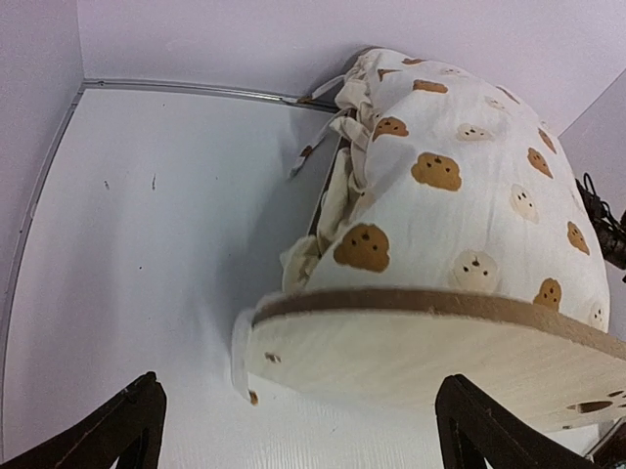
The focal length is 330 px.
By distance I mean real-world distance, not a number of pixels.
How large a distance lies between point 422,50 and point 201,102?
0.40m

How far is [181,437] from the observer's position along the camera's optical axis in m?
0.26

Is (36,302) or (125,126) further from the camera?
(125,126)

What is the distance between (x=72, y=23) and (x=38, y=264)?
0.36m

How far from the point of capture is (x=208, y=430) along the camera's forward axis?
0.27 meters

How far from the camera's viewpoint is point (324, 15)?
17.69 inches

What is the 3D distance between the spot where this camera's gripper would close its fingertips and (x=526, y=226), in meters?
0.21

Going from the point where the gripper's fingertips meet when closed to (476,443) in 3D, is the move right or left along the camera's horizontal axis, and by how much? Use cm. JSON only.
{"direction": "right", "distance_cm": 4.9}

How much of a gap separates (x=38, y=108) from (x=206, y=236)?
0.976 feet

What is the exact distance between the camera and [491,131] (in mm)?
275

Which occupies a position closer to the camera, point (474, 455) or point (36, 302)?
point (474, 455)

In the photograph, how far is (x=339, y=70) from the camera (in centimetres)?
54.9

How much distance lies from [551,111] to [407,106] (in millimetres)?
672

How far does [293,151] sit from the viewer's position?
0.49 meters

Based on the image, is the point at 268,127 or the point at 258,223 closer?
the point at 258,223

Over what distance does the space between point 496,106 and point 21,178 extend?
0.56m

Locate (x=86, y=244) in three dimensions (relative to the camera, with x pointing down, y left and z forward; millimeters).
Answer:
(18, 248, 325)

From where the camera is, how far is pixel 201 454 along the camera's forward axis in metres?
0.26

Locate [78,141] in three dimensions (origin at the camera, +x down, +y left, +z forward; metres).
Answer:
(-0.125, 0.318, 0.385)

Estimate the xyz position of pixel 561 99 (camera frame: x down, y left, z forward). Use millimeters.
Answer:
(-334, -663, 630)

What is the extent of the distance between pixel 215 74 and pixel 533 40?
0.63 metres

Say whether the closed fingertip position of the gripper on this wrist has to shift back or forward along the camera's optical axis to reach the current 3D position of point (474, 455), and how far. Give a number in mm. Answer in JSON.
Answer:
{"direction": "back", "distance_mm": 19}

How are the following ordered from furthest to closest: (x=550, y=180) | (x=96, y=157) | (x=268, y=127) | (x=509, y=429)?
1. (x=268, y=127)
2. (x=96, y=157)
3. (x=550, y=180)
4. (x=509, y=429)

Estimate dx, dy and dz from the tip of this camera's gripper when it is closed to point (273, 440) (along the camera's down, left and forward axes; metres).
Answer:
(0.159, 0.030, 0.194)

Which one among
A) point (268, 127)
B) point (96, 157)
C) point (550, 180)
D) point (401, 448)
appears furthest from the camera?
point (268, 127)

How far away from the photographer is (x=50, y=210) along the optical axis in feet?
1.07

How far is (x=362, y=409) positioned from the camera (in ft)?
1.08
